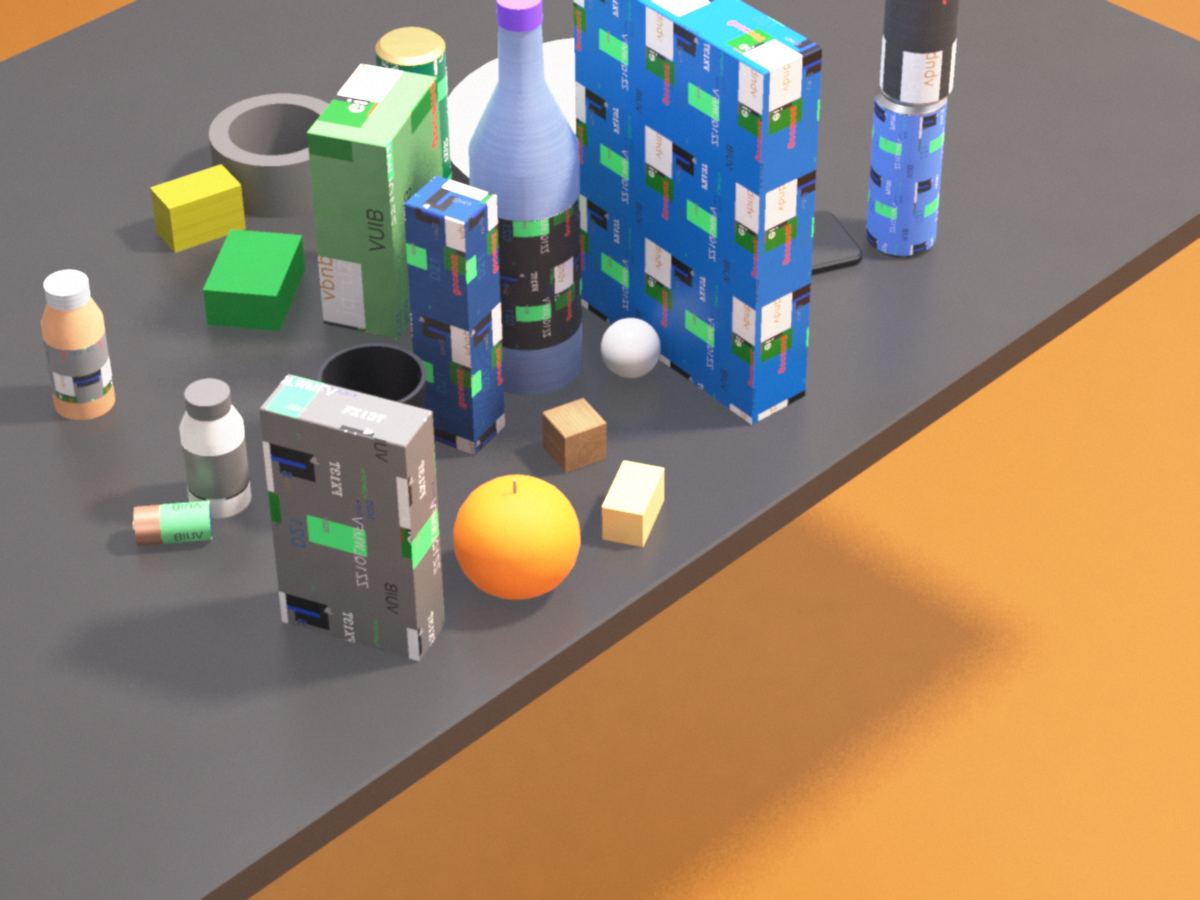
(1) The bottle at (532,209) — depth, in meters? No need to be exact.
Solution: 1.9 metres
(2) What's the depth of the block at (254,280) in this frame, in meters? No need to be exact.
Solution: 2.0 metres
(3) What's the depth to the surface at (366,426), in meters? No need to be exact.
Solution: 1.7 metres
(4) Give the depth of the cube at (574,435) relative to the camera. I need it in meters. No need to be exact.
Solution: 1.9 metres
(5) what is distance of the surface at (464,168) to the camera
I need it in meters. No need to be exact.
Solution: 2.2 metres
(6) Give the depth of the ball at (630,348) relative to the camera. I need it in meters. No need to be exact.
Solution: 2.0 metres
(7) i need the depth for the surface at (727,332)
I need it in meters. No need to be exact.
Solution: 1.9 metres
